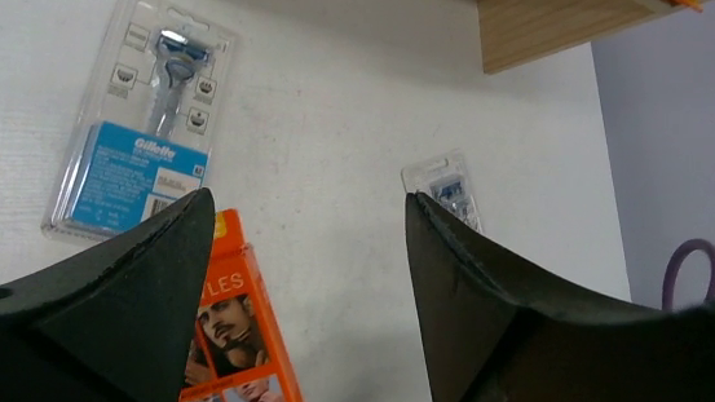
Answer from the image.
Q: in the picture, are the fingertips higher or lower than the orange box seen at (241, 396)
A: higher
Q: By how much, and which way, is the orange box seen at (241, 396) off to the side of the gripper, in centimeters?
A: left: 4.1 cm
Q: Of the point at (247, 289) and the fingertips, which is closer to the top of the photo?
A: the fingertips
